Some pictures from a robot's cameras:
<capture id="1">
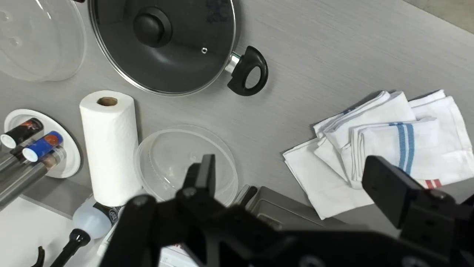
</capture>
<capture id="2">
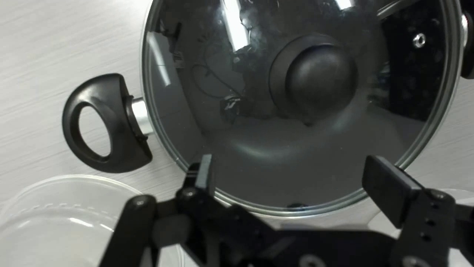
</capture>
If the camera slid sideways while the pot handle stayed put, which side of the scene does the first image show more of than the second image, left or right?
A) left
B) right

A

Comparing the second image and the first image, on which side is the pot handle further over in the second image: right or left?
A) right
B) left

B

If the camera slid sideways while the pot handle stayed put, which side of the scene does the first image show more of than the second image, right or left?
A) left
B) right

A

